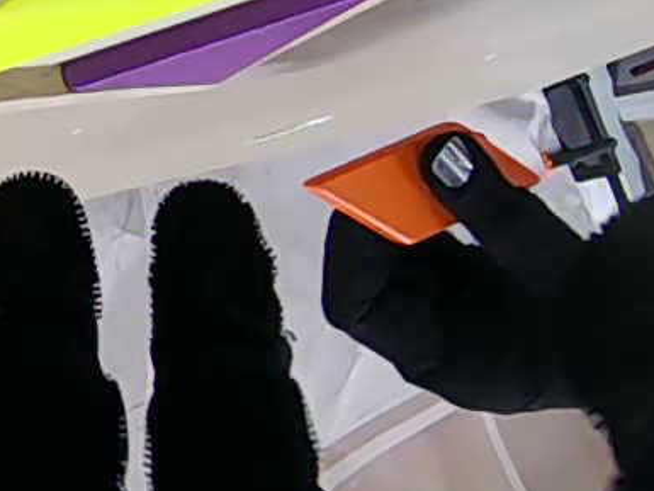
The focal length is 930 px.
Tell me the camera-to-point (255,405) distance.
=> 4.3 inches.
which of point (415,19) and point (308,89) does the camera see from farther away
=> Point (308,89).
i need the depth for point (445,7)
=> 16.0 inches.
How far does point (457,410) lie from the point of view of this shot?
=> 40.4 inches.
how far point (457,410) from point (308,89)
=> 23.6 inches.
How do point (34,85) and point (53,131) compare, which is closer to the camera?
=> Point (34,85).
